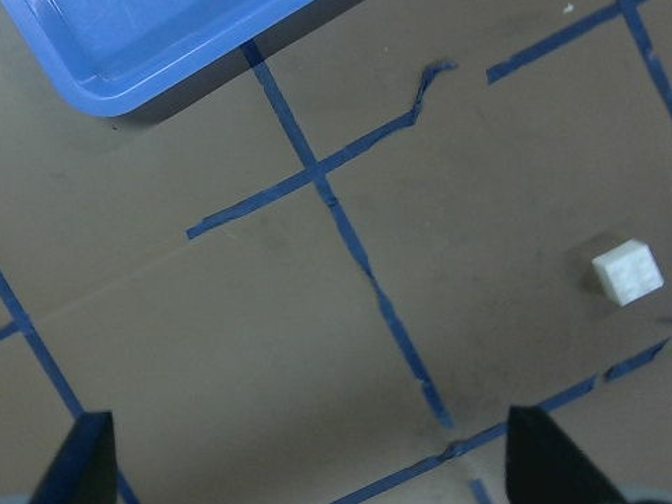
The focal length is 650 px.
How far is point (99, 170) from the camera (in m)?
0.456
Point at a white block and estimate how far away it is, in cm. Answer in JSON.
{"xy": [628, 271], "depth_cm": 44.0}
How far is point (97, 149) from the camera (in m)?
0.454
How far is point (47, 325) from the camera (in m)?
0.473
